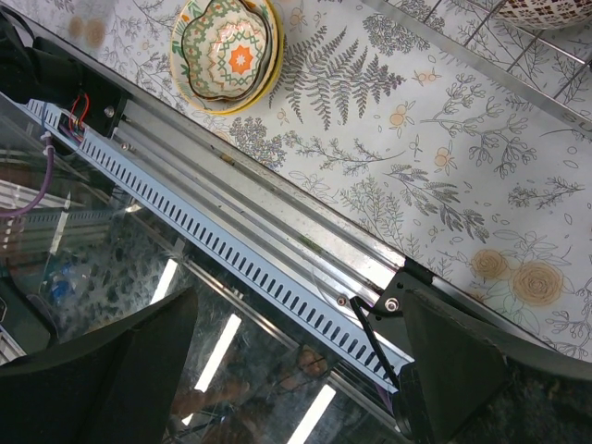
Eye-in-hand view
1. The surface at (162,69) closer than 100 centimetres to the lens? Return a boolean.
true
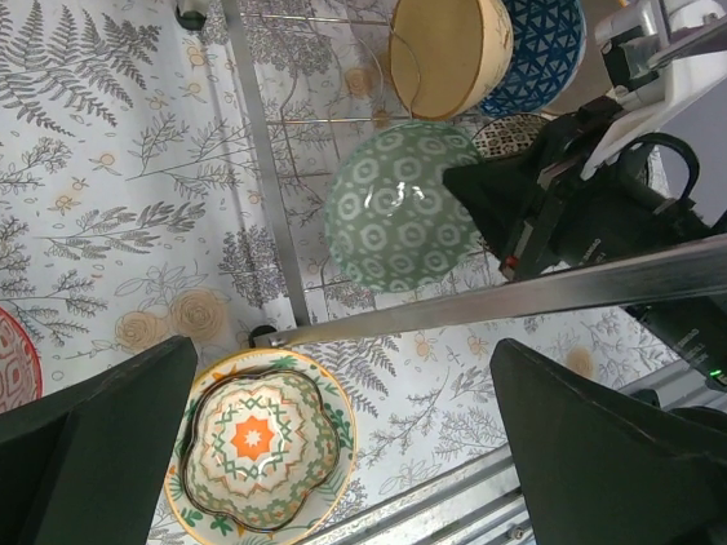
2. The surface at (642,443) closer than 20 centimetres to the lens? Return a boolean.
true
